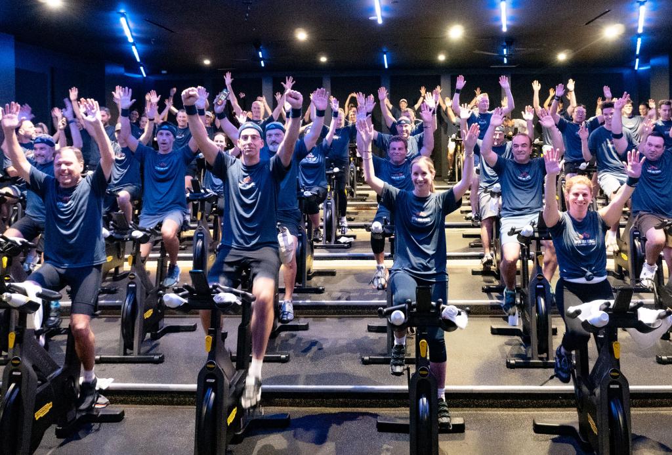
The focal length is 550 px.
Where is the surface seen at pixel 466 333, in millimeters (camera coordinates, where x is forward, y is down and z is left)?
(4559, 875, -1078)

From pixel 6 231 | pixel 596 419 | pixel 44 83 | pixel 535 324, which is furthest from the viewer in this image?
pixel 44 83

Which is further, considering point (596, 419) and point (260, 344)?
point (260, 344)

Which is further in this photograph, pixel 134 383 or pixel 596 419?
pixel 134 383

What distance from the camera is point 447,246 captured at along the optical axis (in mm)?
6996

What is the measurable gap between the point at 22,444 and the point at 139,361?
1272 millimetres

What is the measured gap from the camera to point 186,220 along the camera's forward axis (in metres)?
5.27

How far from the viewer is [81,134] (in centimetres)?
1118

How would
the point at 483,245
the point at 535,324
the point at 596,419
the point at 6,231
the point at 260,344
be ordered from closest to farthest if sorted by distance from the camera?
1. the point at 596,419
2. the point at 260,344
3. the point at 535,324
4. the point at 6,231
5. the point at 483,245

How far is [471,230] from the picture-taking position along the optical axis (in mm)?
7871

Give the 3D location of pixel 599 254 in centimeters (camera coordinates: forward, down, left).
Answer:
(337, 16, -160)

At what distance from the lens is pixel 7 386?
9.15 feet

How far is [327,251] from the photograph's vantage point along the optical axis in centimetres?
679

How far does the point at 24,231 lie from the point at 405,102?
26.5ft

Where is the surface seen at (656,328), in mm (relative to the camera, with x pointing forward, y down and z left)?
(2416, 441, -1399)

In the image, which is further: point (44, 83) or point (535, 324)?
point (44, 83)

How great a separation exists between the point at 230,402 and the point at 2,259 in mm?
1435

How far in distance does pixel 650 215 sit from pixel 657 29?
7.22m

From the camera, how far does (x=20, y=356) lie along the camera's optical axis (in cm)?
284

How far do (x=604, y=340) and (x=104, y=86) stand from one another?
13549 millimetres

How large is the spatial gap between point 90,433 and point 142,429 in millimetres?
292

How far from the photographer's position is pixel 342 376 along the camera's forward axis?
373cm

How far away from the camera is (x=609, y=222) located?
135 inches
